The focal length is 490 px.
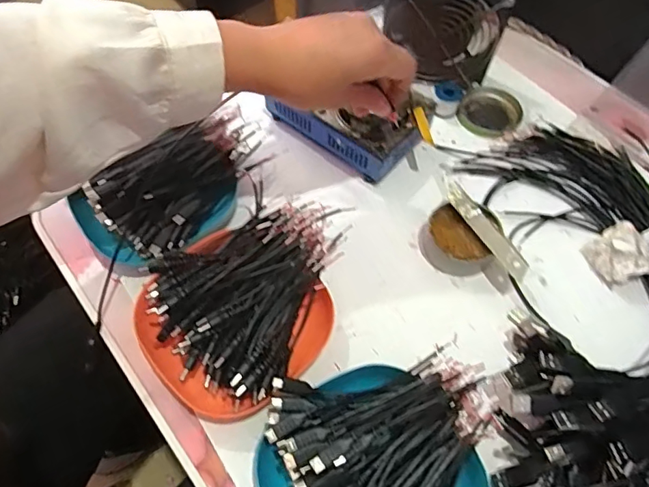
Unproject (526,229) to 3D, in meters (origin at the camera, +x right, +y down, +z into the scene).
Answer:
(0.188, -0.013, 0.471)

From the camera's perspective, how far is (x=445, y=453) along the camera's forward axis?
0.334m

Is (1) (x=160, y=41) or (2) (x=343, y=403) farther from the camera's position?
(2) (x=343, y=403)

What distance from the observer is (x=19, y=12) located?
27.5 centimetres

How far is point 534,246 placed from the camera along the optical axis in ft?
1.519

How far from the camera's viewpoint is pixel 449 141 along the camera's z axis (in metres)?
0.521

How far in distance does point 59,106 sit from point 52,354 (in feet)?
0.712

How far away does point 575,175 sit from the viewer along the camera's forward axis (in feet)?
1.639

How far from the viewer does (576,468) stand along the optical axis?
13.69 inches

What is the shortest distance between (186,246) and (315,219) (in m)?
0.110

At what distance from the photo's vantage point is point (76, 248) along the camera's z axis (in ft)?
1.422

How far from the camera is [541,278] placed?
0.448 metres

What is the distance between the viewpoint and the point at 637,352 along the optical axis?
416mm

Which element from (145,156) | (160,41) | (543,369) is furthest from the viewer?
(145,156)

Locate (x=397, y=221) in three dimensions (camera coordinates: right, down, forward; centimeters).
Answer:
(6.9, -2.1, 47.0)

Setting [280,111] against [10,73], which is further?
[280,111]

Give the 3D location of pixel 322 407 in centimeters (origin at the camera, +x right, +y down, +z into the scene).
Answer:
(-0.2, 11.3, 34.0)

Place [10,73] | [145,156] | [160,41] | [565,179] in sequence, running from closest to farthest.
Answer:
[10,73]
[160,41]
[145,156]
[565,179]

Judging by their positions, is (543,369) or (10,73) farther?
(543,369)

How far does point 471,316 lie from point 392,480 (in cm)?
15.9

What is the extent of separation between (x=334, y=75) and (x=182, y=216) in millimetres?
175

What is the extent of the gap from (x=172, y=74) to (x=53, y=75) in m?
0.068

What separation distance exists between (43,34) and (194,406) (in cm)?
27.0
